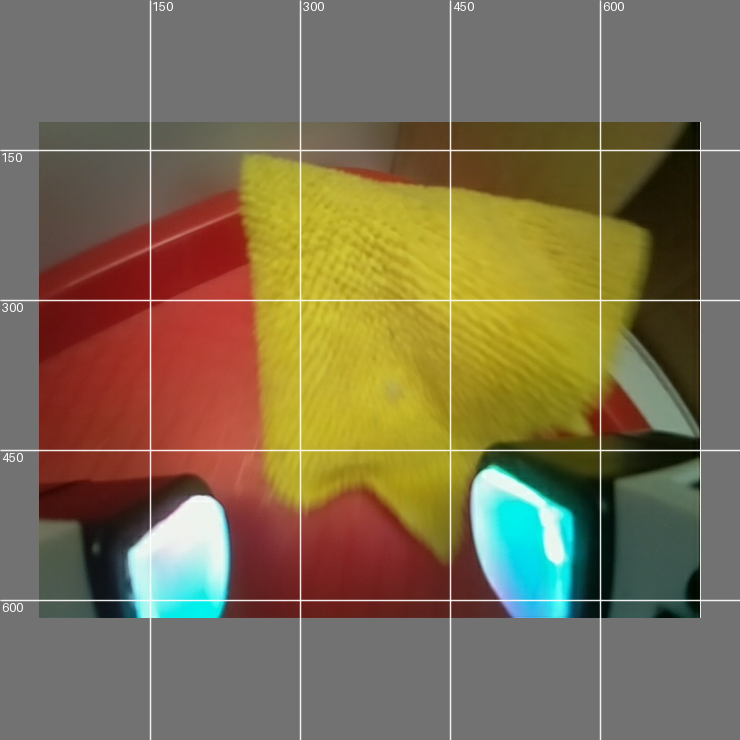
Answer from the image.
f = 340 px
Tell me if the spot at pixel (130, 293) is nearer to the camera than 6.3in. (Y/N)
Y
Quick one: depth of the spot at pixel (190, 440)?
3.7in
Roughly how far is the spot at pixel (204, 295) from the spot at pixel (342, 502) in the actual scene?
3.1in
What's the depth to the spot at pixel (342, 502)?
3.6in
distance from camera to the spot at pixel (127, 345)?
4.0in
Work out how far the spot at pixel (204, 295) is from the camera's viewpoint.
4.3in
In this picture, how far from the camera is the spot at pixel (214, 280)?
4.4in
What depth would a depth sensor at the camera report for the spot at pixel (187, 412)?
3.8in
